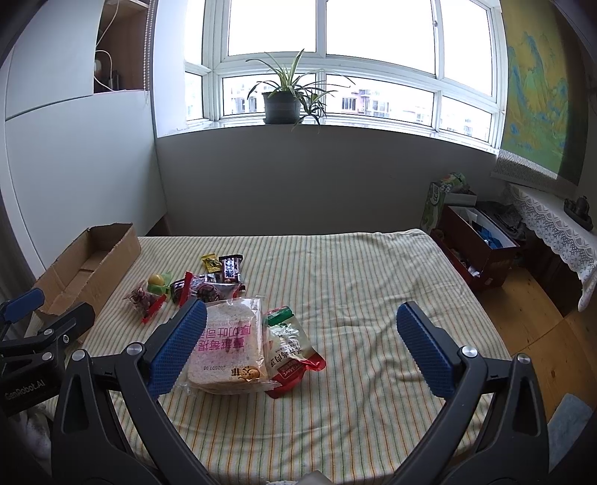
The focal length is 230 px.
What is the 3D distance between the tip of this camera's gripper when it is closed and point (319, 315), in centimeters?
17.7

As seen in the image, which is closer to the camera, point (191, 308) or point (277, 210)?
point (191, 308)

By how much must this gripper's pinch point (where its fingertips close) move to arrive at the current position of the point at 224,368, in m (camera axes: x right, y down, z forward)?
(-0.070, 0.085, 0.047)

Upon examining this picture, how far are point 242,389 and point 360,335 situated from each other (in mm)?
153

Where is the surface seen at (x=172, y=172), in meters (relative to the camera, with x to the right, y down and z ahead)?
(-0.498, -0.247, 0.780)

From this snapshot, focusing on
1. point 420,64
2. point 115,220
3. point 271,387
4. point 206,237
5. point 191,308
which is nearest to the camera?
point 191,308

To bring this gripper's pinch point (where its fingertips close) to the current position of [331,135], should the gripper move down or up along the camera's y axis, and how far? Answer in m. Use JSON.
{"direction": "up", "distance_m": 0.383}

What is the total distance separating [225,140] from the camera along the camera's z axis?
73.7cm

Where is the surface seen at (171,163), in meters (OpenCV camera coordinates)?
(-0.501, -0.278, 0.762)

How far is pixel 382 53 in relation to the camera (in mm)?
1140

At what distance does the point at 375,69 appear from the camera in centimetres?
117.3

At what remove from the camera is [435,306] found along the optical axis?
0.920 feet

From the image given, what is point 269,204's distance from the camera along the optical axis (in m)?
0.868

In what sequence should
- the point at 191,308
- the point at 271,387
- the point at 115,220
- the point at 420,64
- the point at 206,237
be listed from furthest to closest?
the point at 420,64, the point at 115,220, the point at 206,237, the point at 271,387, the point at 191,308

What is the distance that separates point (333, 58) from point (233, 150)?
3.417 ft

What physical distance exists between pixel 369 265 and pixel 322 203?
52.7cm

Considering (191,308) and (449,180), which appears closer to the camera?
(191,308)

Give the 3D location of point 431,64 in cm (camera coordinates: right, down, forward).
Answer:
(98.4, -127.2, 113.7)

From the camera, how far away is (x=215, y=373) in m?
0.173

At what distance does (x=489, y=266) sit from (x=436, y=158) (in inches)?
18.86

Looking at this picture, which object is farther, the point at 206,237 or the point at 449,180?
the point at 449,180

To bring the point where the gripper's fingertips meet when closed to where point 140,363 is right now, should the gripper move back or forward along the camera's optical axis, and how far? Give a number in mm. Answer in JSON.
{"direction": "back", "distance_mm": 74}

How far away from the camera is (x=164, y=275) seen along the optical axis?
34.1 centimetres

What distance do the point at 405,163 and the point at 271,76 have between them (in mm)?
1066

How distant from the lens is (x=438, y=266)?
0.352 m

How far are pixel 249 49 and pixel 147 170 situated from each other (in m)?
1.093

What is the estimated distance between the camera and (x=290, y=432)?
15.6 cm
